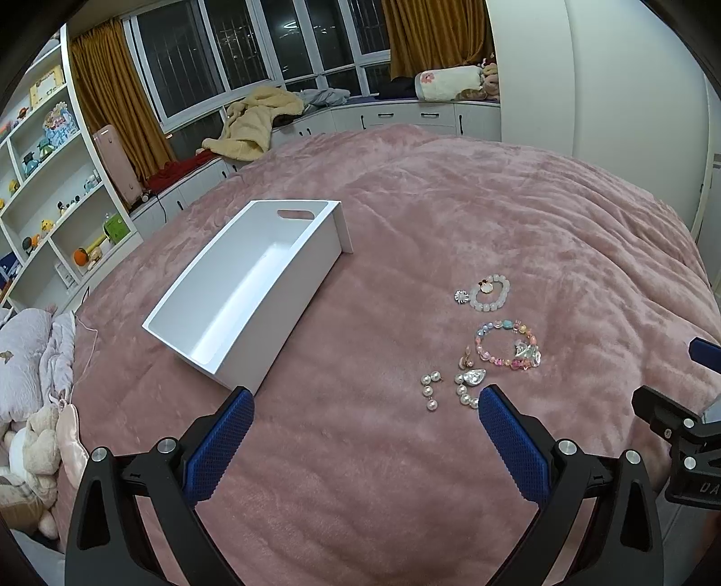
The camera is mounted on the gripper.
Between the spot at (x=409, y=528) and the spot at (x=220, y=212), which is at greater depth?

spot at (x=220, y=212)

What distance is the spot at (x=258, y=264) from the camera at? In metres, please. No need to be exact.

0.48

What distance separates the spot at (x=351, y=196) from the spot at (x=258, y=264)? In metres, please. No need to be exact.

0.25

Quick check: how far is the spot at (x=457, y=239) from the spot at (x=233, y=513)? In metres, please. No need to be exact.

0.51

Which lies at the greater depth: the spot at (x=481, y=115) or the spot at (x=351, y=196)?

spot at (x=481, y=115)

